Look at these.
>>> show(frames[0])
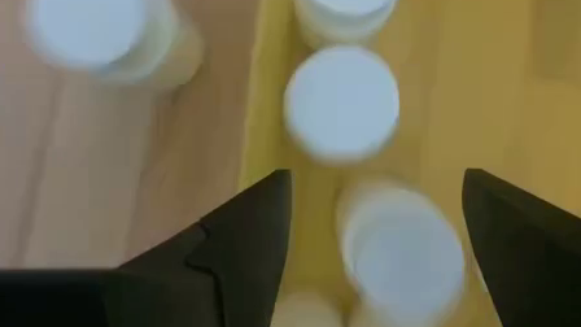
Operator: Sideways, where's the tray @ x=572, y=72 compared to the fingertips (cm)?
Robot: 11.0 centimetres to the right
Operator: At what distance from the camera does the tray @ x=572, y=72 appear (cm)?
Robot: About 21.7 centimetres
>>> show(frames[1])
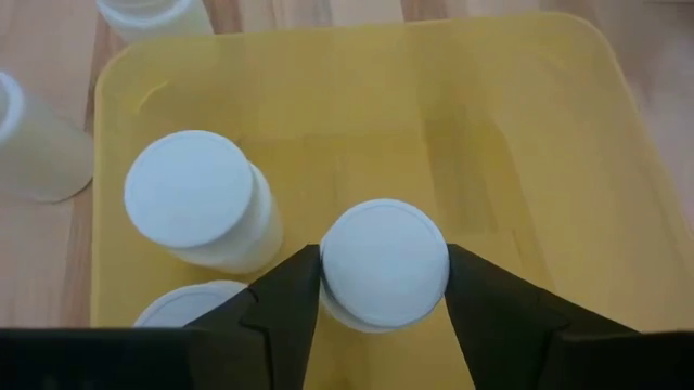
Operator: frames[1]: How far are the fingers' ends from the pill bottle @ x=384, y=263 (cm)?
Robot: About 1.2 centimetres
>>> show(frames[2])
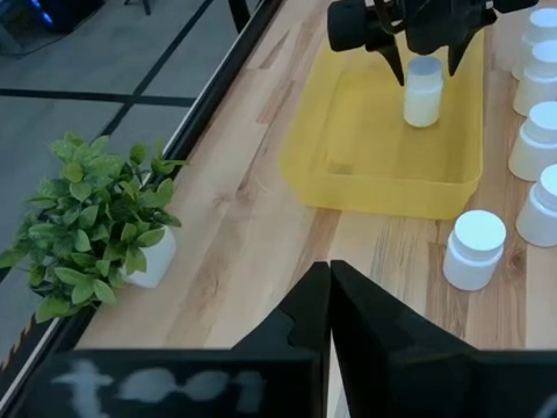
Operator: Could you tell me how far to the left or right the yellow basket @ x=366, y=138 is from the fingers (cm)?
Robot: 6.9 centimetres to the right
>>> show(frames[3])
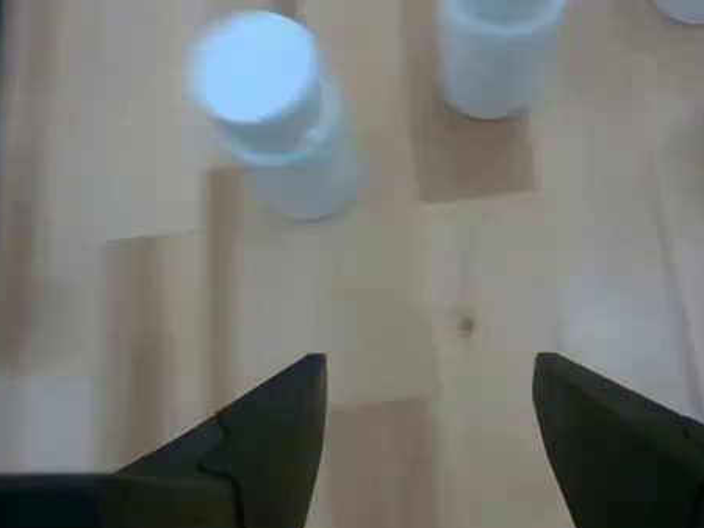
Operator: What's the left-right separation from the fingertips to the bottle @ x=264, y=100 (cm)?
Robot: 4.3 centimetres to the left
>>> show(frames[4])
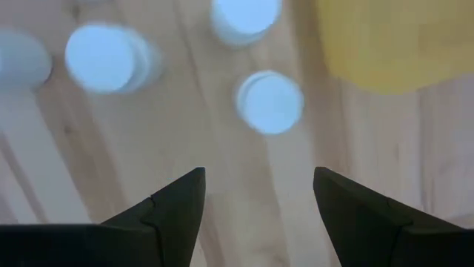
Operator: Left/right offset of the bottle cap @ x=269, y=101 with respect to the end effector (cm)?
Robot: 0.9 centimetres to the right
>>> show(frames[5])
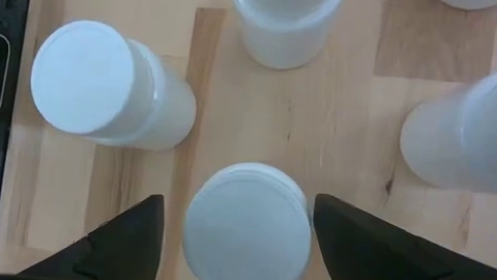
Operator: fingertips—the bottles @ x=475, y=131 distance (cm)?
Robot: About 7.1 centimetres
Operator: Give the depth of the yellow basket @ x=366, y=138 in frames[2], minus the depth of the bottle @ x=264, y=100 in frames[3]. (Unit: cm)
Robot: 31.4 centimetres
